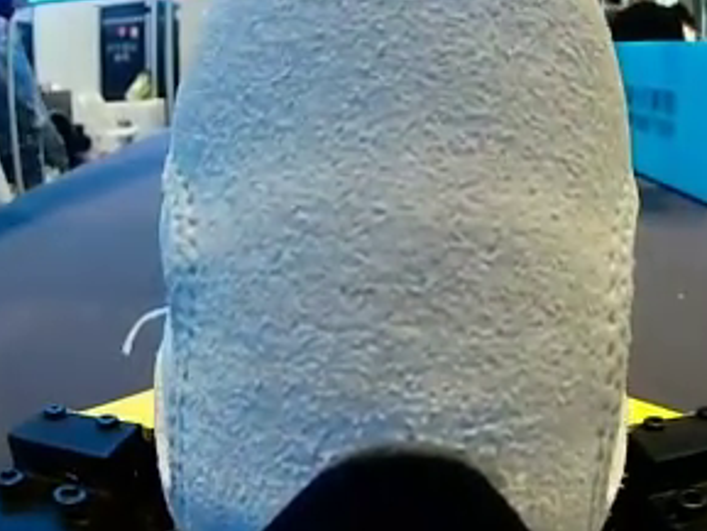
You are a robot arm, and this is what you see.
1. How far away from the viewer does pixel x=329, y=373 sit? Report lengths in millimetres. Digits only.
56
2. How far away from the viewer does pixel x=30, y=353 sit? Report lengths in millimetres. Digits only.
186
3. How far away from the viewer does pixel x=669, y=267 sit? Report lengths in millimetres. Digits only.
254
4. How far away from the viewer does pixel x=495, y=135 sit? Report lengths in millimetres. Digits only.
54
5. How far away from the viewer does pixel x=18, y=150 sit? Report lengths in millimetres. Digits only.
1667
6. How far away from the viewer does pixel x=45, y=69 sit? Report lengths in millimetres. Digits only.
3248
